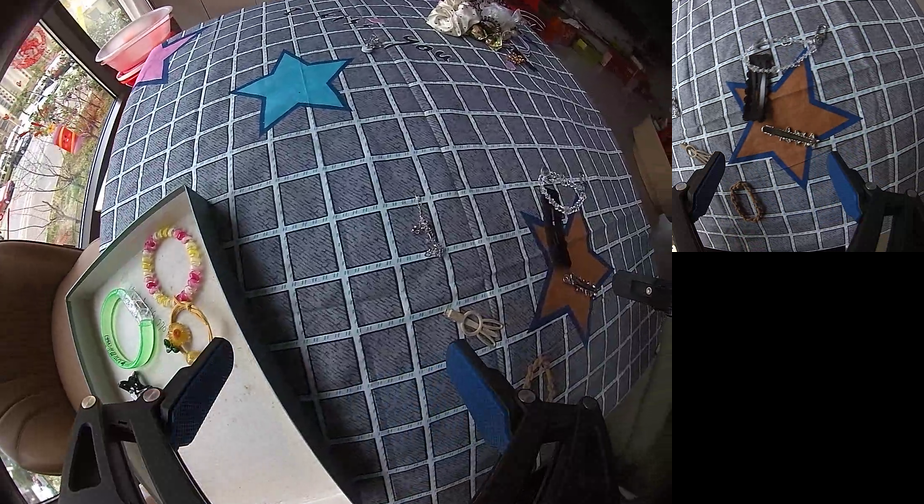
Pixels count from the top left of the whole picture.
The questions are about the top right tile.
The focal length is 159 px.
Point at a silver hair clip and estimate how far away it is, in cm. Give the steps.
Location: (790, 136)
Endpoints: (761, 128), (817, 142)
Size in the image = √((817 - 761)² + (142 - 128)²) = 58 px
Physical size ≈ 6.6 cm
Depth = focal length · physical size / size in the image = 159 · 6.6 / 58 = 18.1 cm
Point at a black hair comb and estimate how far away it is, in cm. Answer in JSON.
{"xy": [757, 91], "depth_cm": 18.4}
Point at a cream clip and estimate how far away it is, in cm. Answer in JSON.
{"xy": [695, 152], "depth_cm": 20.3}
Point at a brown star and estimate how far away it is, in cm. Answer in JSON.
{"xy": [793, 104], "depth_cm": 17.9}
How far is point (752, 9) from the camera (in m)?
0.190
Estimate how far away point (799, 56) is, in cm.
17.7
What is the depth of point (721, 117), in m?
0.197
